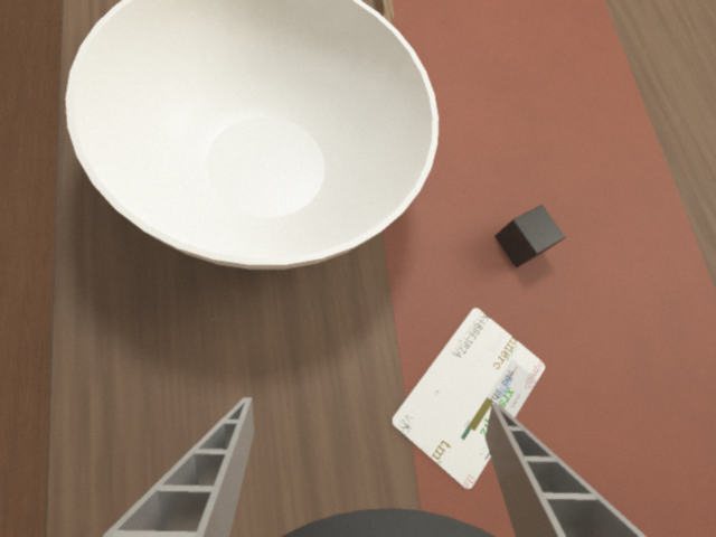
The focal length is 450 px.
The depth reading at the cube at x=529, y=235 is 270 millimetres.
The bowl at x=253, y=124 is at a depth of 286 millimetres.
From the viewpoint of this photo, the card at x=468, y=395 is 254 millimetres away.
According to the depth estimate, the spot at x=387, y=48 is 260 millimetres from the camera.
